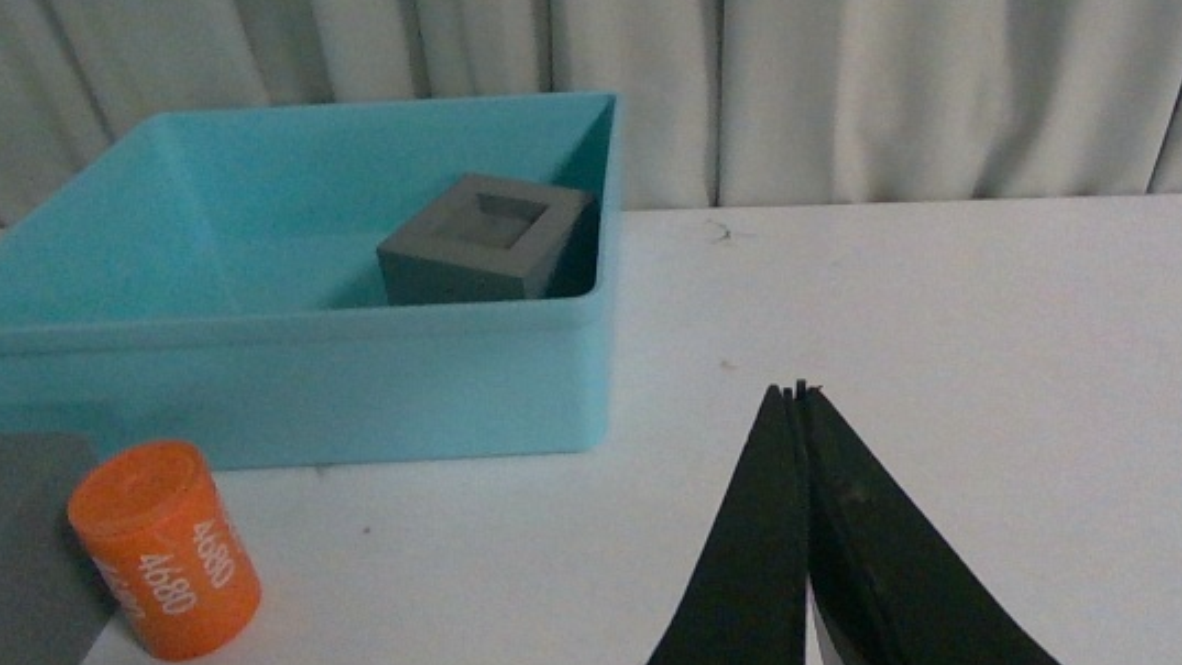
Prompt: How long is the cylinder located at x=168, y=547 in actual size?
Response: The true length of the cylinder located at x=168, y=547, not its pixel size, is 89 millimetres.

